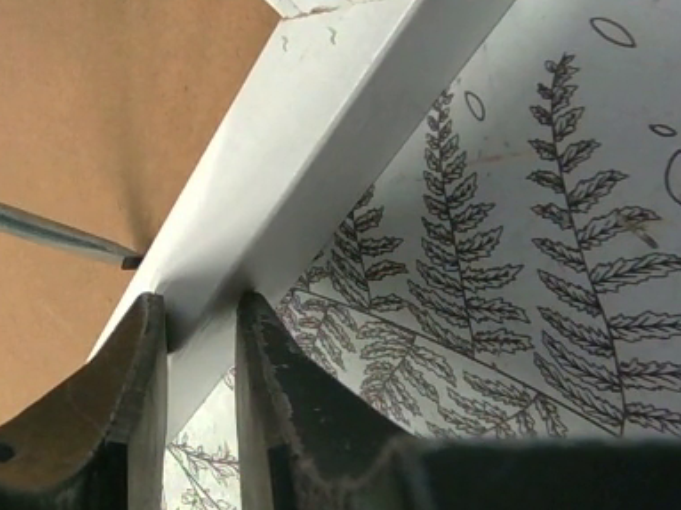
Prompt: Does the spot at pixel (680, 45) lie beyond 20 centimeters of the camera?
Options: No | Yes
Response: No

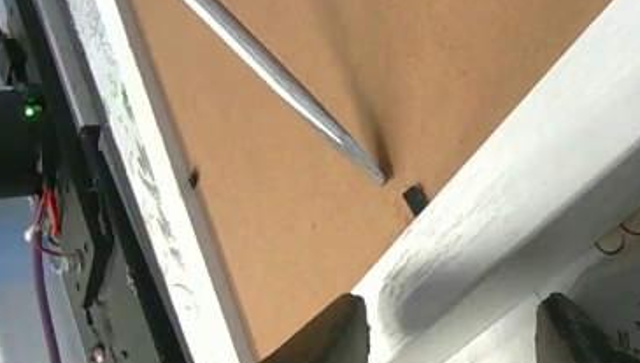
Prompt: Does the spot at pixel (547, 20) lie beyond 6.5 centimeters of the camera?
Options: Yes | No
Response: Yes

